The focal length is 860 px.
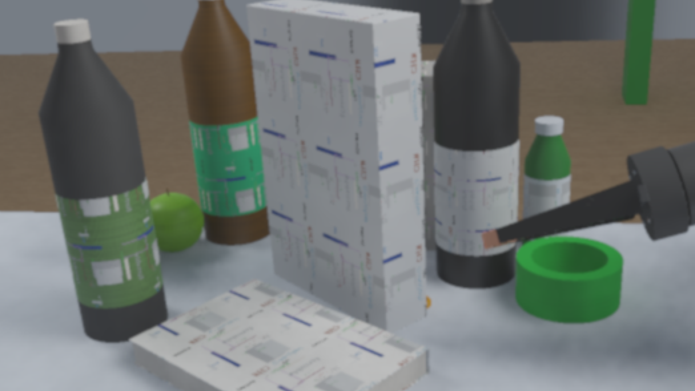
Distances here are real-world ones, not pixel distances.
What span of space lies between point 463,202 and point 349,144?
0.156m

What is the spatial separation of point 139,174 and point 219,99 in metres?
0.202

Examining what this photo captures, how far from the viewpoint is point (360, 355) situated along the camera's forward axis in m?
0.754

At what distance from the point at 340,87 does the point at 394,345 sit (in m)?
0.240

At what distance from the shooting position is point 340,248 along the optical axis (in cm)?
85.8

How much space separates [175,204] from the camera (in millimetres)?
1024

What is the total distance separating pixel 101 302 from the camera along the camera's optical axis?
32.94 inches

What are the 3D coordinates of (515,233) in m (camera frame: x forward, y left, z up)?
(0.709, -0.139, -0.032)

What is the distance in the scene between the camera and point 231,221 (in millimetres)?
1051

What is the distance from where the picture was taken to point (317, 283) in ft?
2.988

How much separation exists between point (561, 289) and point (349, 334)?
0.212 metres

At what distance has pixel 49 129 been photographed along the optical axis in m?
0.782

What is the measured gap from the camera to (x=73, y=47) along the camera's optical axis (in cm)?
77.6

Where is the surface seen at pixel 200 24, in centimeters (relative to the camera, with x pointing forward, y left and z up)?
(98.8, 16.9, 19.5)
